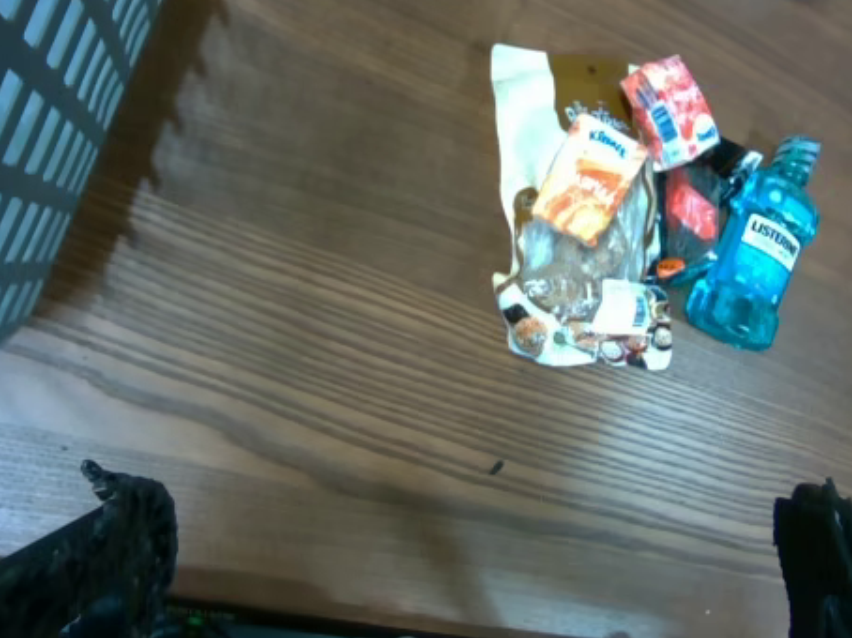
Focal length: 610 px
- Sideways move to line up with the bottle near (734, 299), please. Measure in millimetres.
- Approximately 194mm to the right.
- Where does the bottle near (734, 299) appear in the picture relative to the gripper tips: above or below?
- The bottle near (734, 299) appears above the gripper tips in the picture.
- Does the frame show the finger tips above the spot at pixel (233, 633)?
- Yes.
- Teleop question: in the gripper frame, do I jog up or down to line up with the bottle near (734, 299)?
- Move the gripper down.
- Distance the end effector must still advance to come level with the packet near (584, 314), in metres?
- The packet near (584, 314) is 0.313m ahead.
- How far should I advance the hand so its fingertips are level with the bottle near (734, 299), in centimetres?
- 34.9cm forward.
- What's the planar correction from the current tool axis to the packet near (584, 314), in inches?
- Shift 2.9in to the right and 4.9in down.
